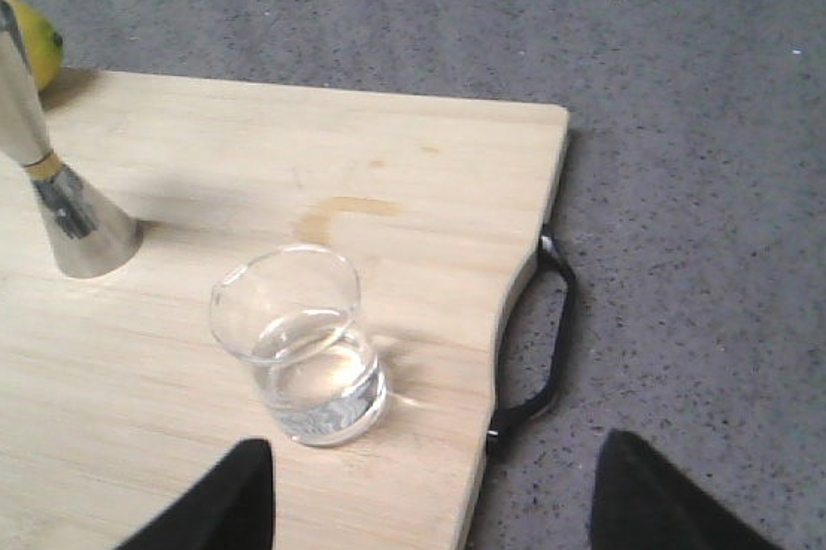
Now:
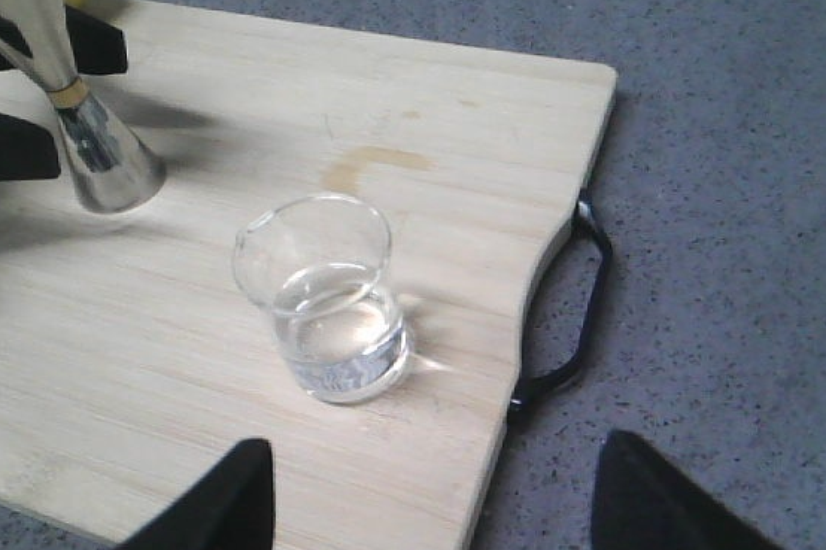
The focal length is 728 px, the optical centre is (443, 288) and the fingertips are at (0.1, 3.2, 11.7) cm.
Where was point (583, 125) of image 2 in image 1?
[541, 163]
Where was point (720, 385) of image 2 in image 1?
[688, 403]
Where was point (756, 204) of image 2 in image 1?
[710, 228]
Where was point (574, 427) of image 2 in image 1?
[552, 453]
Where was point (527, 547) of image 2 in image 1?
out of view
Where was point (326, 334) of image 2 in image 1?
[305, 379]
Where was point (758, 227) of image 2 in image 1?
[713, 249]
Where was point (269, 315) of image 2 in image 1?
[247, 364]
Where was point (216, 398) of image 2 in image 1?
[202, 449]
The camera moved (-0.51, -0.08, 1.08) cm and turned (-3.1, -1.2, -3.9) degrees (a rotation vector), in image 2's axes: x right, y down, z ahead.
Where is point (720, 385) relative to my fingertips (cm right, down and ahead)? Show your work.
Same point in image 1: (688, 403)
Lens distortion: small
With the camera's turn undone = (688, 403) rotated by (3.1, 1.2, 3.9) degrees = (696, 380)
Disparity in x = 696 − 720 = -24 px
Pixels from centre = 696 − 443 = 253 px
Depth = (focal length × move right − pixels from centre × move ahead) / disparity = (728 × (-0.51) − 253 × 1.08) / (-24) = (-371.28 − 273.24) / (-24) = -644.52 / (-24) = 26.9 cm
Right of the camera = (x − centre x) × depth / focal length = (720 − 443) × 26.9 / 728 = 10.2 cm
Down from the camera = (y − centre y) × depth / focal length = (385 − 288) × 26.9 / 728 = 3.6 cm
Offset = (right, down, depth) − fingertips = (10.2, 3.6, 26.9) − (0.1, 3.2, 11.7) = (10.1, 0.4, 15.2) cm
Between the fingers? no
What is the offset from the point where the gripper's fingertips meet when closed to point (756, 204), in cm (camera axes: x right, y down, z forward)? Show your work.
Same point in image 1: (710, 228)
Lens distortion: small
With the camera's turn undone = (710, 228) rotated by (3.1, 1.2, 3.9) degrees = (734, 207)
Disparity in x = 734 − 756 = -22 px
Pixels from centre = 734 − 443 = 291 px
Depth = (focal length × move right − pixels from centre × move ahead) / disparity = (728 × (-0.51) − 291 × 1.08) / (-22) = (-371.28 − 314.28) / (-22) = -685.56 / (-22) = 31.2 cm
Right of the camera ≈ 13.2 cm
Down from the camera ≈ -3.6 cm
Offset = (right, down, depth) − fingertips = (13.2, -3.6, 31.2) − (0.1, 3.2, 11.7) = (13.1, -6.8, 19.5) cm
Between the fingers? no
